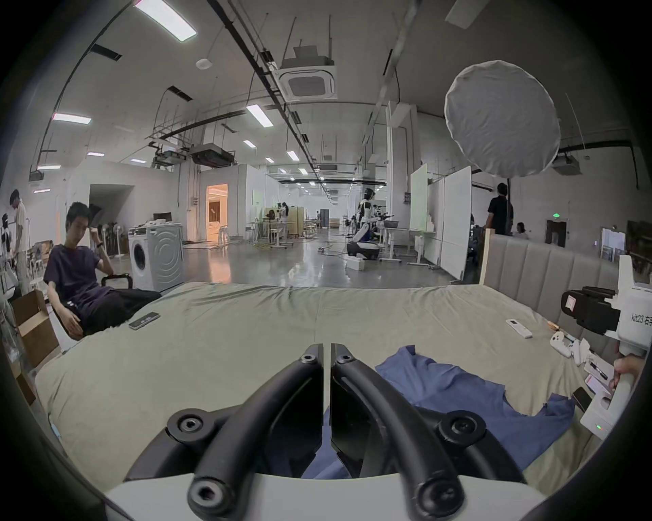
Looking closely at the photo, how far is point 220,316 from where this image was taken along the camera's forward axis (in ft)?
2.218

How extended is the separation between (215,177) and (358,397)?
8.318 meters

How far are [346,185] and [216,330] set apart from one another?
722.5cm

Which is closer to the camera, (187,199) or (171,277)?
(171,277)

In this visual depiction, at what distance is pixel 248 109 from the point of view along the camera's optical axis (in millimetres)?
3190

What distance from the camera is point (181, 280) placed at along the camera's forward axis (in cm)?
222.9

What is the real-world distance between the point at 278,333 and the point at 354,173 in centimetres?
772.4

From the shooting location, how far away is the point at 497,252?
894 millimetres

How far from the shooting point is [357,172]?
7.144m

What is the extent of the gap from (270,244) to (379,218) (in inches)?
132.94

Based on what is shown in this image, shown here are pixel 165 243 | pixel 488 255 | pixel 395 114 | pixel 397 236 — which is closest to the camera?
pixel 488 255

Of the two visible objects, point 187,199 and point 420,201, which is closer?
point 420,201

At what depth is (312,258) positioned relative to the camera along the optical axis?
169.12 inches

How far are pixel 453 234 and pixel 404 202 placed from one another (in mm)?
3059

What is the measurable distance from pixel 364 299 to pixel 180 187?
7.993 metres

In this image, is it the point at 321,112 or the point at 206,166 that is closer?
the point at 321,112

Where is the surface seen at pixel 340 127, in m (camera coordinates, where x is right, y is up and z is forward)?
(0.511, 5.029, 6.107)

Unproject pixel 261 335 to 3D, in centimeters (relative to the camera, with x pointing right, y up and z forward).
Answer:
(-21.3, -24.4, 58.6)

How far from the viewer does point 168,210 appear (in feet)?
18.366

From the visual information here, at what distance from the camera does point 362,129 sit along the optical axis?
6.031 m

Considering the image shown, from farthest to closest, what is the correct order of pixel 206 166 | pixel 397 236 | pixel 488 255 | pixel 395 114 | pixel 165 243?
pixel 206 166, pixel 397 236, pixel 395 114, pixel 165 243, pixel 488 255

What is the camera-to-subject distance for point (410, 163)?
5342mm

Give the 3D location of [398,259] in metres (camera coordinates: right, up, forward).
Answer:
(1.522, 0.029, 3.932)
